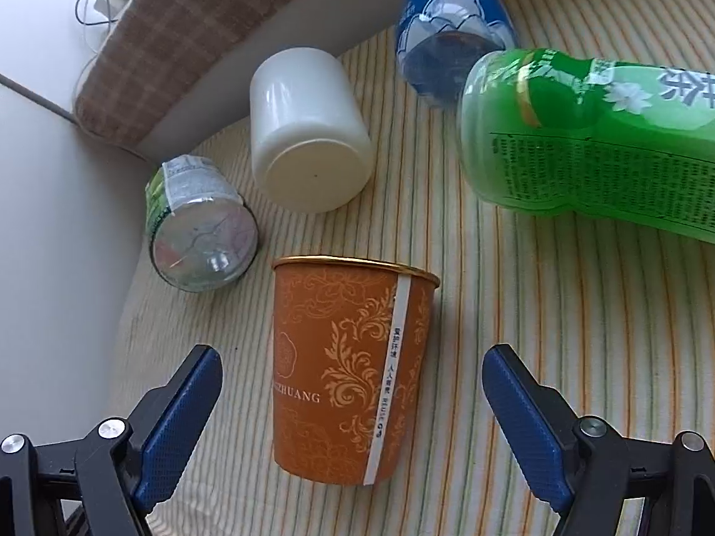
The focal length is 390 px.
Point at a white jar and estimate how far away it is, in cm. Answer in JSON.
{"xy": [307, 129], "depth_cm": 18.2}
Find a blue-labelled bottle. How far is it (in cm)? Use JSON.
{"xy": [451, 16], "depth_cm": 14.7}
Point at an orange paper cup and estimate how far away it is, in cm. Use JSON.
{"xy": [351, 370], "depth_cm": 12.1}
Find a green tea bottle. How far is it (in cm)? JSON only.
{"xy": [622, 148], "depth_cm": 8.8}
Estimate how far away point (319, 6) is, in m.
0.307
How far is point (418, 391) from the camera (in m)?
0.158
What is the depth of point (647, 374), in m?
0.100
